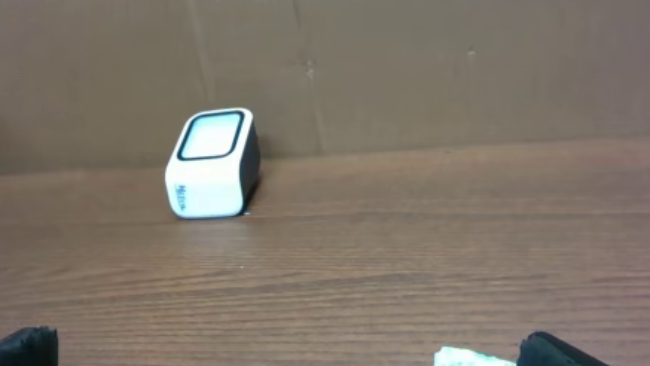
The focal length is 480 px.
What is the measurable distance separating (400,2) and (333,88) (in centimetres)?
13.0

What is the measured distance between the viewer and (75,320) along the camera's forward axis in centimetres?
40.9

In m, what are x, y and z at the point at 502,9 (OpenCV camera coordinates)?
(0.192, -0.189, 0.537)

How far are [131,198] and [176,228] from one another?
0.135m

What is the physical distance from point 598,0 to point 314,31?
11.99 inches

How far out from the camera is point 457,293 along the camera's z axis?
0.379m

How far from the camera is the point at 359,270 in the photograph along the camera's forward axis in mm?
422

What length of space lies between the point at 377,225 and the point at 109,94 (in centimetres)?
45.8

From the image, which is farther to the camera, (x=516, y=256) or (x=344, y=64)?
(x=344, y=64)

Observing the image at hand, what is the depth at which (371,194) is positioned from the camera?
1.776 feet

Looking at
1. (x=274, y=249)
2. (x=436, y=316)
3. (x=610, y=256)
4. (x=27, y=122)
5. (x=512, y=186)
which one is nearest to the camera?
(x=436, y=316)

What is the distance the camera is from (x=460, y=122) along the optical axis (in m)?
0.603

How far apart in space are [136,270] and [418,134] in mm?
373

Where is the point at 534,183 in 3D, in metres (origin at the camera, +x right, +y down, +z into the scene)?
(0.214, 0.001, 0.510)

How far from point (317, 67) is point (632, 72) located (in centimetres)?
34.9

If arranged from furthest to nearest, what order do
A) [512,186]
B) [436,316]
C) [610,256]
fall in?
[512,186] → [610,256] → [436,316]

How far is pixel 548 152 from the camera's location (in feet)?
1.862

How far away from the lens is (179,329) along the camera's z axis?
0.384m

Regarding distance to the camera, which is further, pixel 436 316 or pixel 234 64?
pixel 234 64

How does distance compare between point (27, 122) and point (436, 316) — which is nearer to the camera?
point (436, 316)

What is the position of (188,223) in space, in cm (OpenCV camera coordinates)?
(-15.6, 4.6, 54.1)

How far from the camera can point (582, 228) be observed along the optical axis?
432 millimetres

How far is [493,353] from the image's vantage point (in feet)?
1.062
